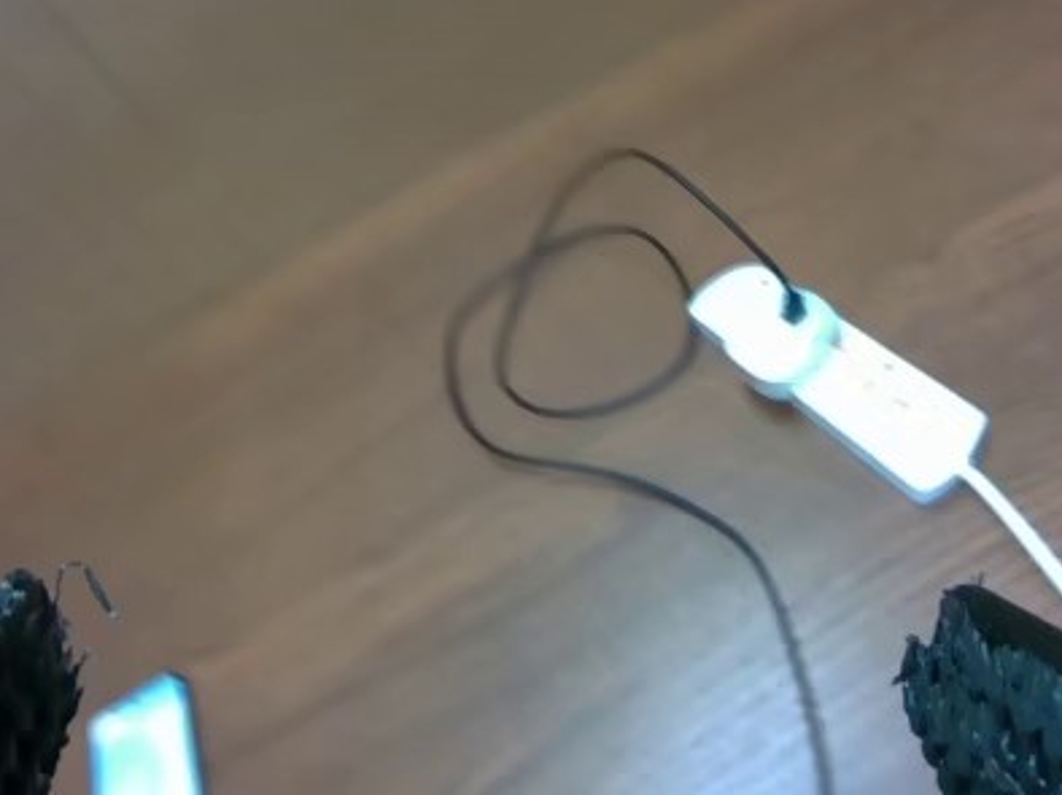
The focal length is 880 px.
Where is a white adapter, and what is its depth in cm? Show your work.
Pixel: (909, 427)
Edges: (913, 496), (978, 410)
Size in pixels = √((978 - 913)² + (496 - 410)²) = 108 px
Actual size ≈ 6.7 cm
Distance = focal length × actual size / size in pixels = 880 × 6.7 / 108 = 54.6 cm
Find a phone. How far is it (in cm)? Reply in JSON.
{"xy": [144, 728], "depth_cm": 61.7}
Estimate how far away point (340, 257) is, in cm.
85.8
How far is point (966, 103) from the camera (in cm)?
69.0
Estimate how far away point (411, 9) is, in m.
0.776
